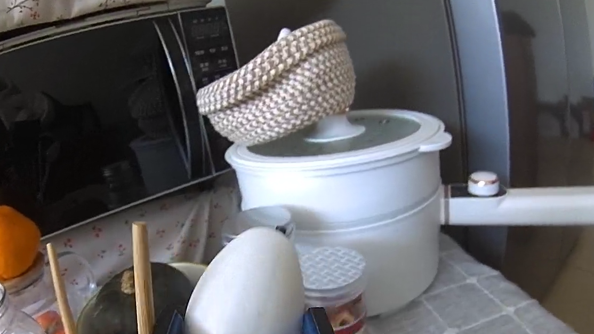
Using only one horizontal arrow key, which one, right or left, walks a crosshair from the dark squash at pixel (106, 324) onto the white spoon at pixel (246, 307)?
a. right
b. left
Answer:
a.
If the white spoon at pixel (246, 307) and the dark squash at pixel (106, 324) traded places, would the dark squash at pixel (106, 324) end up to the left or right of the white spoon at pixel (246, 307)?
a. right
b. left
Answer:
a.
